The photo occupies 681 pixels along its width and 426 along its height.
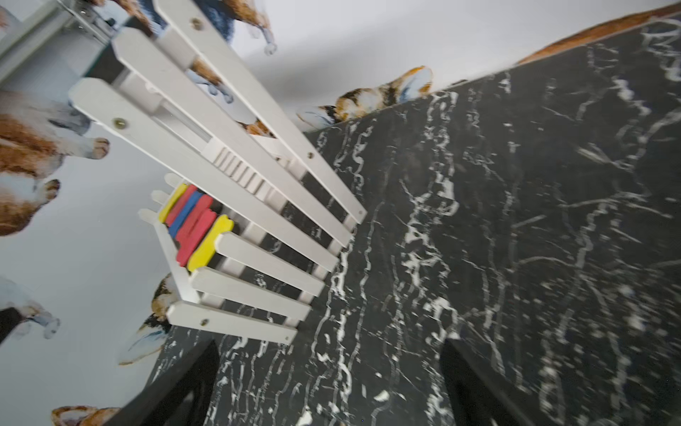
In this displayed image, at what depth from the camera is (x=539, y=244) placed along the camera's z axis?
22.9 centimetres

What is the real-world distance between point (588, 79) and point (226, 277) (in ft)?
1.47

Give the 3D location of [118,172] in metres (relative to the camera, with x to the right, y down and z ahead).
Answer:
(-0.459, -0.089, 0.518)

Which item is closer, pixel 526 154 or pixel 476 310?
pixel 476 310

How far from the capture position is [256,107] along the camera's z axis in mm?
212

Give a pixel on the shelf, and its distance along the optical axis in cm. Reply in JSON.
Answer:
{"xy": [185, 158], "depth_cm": 18.6}

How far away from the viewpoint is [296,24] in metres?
0.40

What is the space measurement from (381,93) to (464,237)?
314 millimetres

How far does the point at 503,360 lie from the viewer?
0.672 ft

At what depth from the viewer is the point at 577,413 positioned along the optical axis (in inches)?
6.76

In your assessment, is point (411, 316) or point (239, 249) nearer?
point (239, 249)

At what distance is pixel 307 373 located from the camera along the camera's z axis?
0.30 meters

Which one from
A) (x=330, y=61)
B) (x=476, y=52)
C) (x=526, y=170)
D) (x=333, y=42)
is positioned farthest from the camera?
(x=330, y=61)

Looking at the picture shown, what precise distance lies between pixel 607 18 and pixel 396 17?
0.25 m

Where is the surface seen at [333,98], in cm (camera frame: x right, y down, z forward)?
(0.8, -23.0, 50.0)

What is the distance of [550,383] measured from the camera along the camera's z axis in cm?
18.5

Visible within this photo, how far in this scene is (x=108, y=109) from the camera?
151 millimetres

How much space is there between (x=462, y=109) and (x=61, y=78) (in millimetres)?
717
